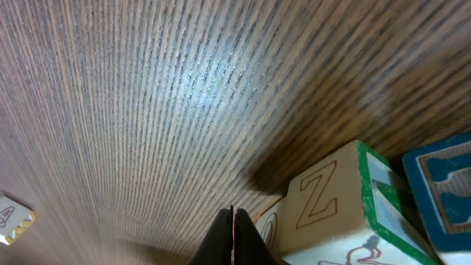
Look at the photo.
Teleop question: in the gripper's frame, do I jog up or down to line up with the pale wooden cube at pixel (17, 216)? You'd move down.
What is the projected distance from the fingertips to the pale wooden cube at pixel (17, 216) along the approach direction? 100mm forward.
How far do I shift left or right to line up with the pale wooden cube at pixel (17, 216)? Probably 209mm to the left.
